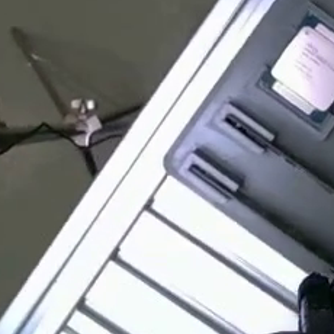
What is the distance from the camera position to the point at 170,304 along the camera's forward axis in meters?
0.380

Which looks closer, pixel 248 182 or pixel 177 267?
pixel 248 182

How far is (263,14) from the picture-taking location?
35.0cm

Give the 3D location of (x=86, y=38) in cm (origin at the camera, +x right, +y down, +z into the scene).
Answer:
(-17.2, -28.2, 129.3)

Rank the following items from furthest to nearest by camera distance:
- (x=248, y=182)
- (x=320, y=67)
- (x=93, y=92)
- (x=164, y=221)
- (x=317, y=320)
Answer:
(x=93, y=92)
(x=164, y=221)
(x=248, y=182)
(x=320, y=67)
(x=317, y=320)

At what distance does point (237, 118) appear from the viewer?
1.082 feet

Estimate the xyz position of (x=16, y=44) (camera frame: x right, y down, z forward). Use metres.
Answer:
(-0.323, -0.270, 1.325)

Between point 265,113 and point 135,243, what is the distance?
119 mm

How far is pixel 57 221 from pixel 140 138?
3.261 ft

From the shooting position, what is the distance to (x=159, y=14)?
1.257 m

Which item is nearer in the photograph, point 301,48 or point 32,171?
point 301,48

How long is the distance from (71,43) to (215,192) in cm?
103.2

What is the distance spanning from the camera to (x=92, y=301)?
1.279ft

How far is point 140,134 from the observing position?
1.223ft

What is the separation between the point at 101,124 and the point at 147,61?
0.410m

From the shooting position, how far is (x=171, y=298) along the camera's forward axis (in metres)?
0.380

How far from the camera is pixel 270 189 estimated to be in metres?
0.349
